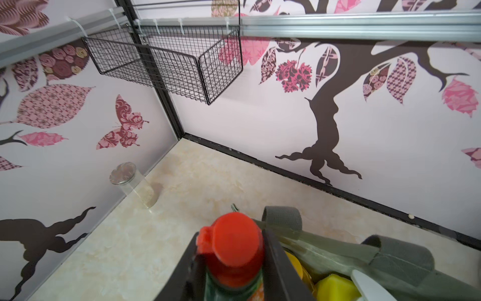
the red cap measured width: 28 millimeters
